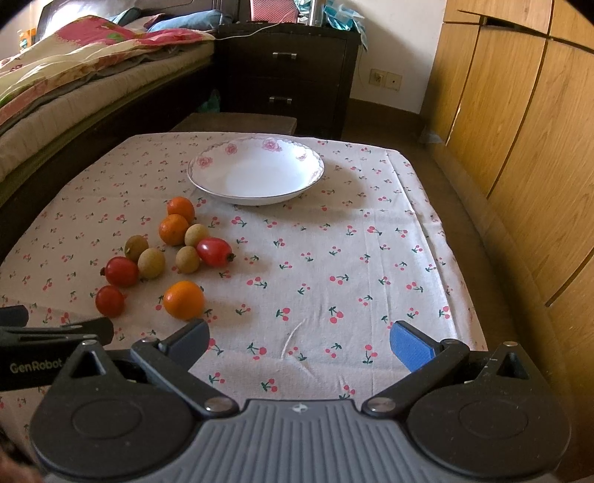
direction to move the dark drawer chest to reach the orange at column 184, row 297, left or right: left
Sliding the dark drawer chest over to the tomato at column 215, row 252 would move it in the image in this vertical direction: down.
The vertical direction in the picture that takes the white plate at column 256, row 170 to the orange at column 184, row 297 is down.
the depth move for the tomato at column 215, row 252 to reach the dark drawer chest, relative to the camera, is farther
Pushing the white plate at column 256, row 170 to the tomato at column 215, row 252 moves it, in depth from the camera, closer
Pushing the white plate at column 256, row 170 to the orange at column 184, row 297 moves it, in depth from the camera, closer
